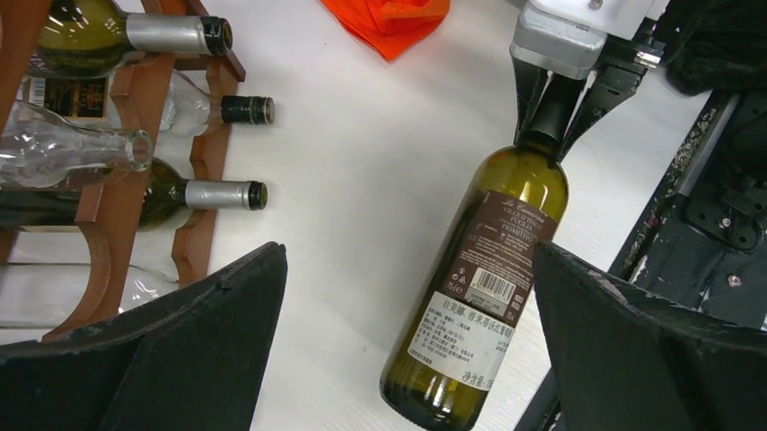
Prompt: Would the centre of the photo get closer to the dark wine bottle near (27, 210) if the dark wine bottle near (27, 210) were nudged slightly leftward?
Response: no

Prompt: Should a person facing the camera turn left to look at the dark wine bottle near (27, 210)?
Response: no

